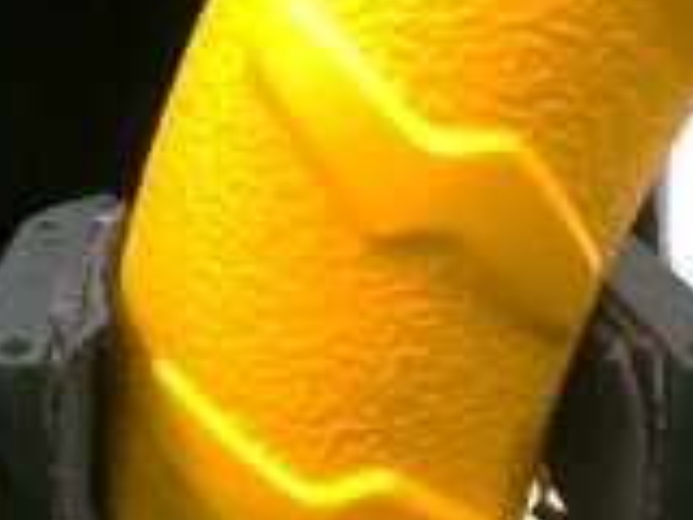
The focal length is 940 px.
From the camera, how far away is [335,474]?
0.07 metres

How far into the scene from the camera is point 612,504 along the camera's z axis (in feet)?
0.28

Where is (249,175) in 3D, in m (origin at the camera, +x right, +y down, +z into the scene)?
(-0.008, -0.006, 0.071)

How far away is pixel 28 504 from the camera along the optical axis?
7.5 cm

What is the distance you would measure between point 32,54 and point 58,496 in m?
1.13

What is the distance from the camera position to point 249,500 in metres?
0.08

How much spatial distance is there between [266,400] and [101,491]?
22mm

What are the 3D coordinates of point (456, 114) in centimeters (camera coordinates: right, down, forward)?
(0.7, -1.0, 6.6)

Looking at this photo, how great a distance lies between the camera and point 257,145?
7.0 cm

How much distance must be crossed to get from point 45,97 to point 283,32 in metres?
1.15

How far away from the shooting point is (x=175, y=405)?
77mm

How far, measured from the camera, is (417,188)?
67 millimetres

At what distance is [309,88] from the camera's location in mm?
67

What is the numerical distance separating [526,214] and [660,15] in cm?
1.6

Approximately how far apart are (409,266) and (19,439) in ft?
0.11

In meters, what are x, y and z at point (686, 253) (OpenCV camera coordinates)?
(0.623, -0.014, 1.833)

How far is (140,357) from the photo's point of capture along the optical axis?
80mm
